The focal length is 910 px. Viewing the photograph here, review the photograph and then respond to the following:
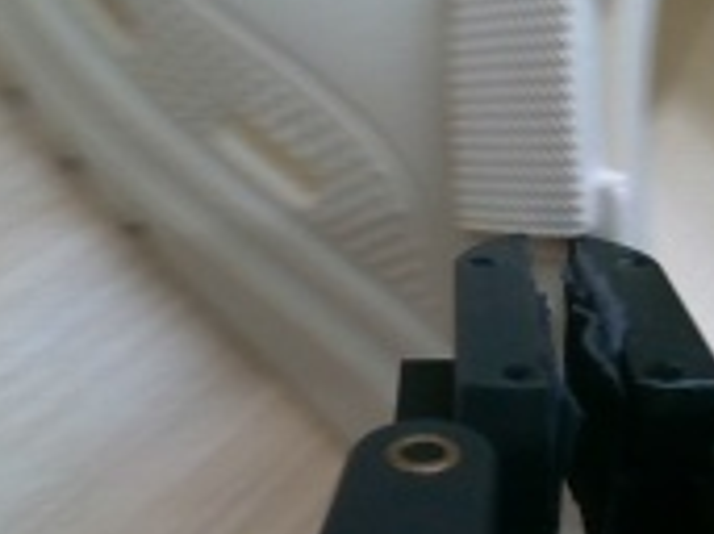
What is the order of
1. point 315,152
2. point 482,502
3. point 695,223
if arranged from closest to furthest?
point 482,502 → point 315,152 → point 695,223

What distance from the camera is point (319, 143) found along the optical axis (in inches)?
5.67

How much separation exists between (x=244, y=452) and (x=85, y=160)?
58mm

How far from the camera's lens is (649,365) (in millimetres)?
79

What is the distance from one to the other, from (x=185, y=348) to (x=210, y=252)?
0.67 inches

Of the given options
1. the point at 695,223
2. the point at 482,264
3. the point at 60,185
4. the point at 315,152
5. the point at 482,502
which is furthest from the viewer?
the point at 695,223

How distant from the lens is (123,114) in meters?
0.158

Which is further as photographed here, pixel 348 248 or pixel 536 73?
pixel 348 248

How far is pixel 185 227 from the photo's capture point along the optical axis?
15.8 cm

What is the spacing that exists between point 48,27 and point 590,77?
95 mm

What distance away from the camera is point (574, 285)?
99 millimetres

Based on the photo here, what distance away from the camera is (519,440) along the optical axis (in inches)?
3.06

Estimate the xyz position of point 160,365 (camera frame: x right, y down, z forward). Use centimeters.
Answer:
(-3.2, 1.7, 15.6)

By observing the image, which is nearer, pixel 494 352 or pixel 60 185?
pixel 494 352

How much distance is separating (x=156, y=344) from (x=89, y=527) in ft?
0.104

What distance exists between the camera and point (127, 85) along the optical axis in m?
0.157

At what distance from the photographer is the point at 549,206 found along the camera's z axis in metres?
0.116

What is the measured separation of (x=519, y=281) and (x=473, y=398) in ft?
0.074

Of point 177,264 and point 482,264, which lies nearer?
point 482,264

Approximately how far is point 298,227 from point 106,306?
3.7 cm

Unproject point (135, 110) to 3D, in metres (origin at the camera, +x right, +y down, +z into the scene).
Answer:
(-0.036, -0.026, 0.157)

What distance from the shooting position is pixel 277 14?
0.480 ft

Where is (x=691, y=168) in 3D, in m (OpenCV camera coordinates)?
(0.072, -0.021, 0.190)
